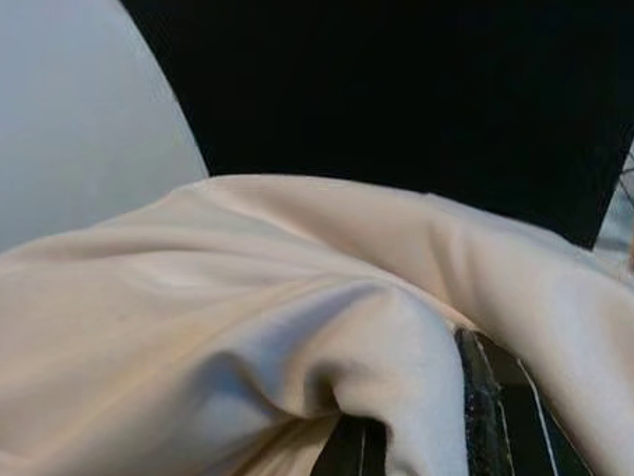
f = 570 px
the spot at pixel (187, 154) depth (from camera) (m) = 0.64
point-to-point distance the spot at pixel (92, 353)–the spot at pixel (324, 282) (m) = 0.05
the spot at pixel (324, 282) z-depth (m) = 0.09
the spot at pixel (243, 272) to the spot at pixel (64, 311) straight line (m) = 0.04
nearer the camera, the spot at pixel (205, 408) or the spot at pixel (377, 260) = spot at pixel (205, 408)
